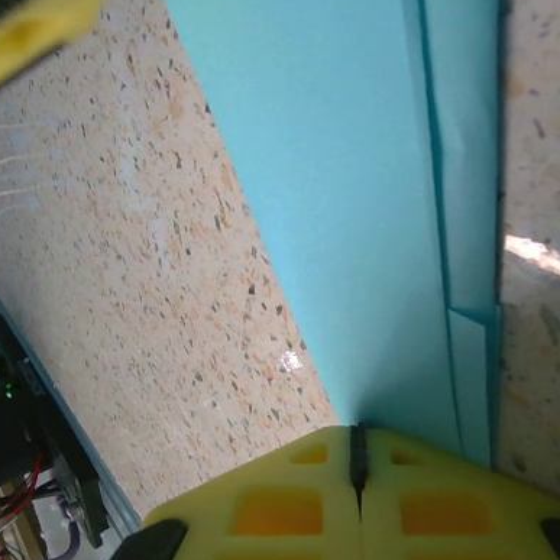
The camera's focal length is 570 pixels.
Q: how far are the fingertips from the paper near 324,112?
about 5.6 centimeters
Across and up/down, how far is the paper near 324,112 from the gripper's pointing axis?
left 0.5 centimeters; up 5.5 centimeters
